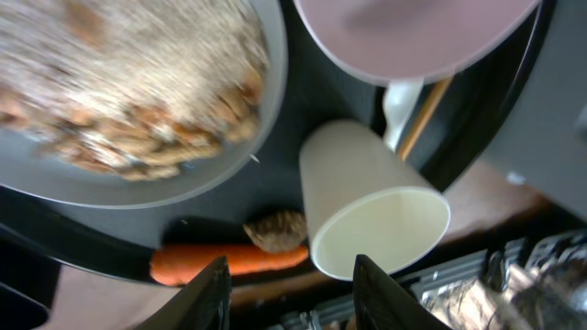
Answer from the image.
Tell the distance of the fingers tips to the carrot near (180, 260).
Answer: 17.3 cm
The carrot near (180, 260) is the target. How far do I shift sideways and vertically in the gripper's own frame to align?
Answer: left by 9.0 cm, down by 10.0 cm
